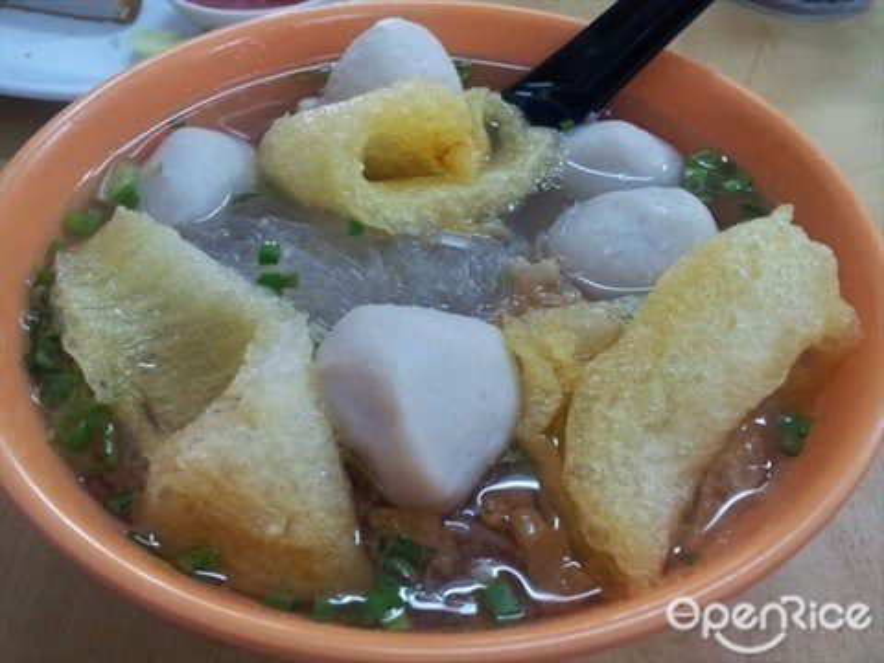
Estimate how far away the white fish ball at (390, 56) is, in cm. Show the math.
Opposite edges: (322, 93), (461, 80)
Real size ≈ 3.6 cm
Size in pixels = √((461 - 322)² + (93 - 80)²) = 140 px
Focal length ≈ 850 px
Depth = focal length · real size / size in pixels = 850 · 3.6 / 140 = 21.9 cm
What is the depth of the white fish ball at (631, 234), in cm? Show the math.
Opposite edges: (546, 232), (718, 232)
Real size ≈ 4.0 cm
Size in pixels = 718 - 546 = 172 px
Depth = focal length · real size / size in pixels = 850 · 4.0 / 172 = 19.8 cm
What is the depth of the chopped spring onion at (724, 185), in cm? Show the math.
Opposite edges: (687, 156), (761, 216)
Real size ≈ 2.5 cm
Size in pixels = √((761 - 687)² + (216 - 156)²) = 95 px
Depth = focal length · real size / size in pixels = 850 · 2.5 / 95 = 22.4 cm
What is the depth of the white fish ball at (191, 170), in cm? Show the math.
Opposite edges: (140, 176), (257, 176)
Real size ≈ 2.9 cm
Size in pixels = 257 - 140 = 117 px
Depth = focal length · real size / size in pixels = 850 · 2.9 / 117 = 21.1 cm
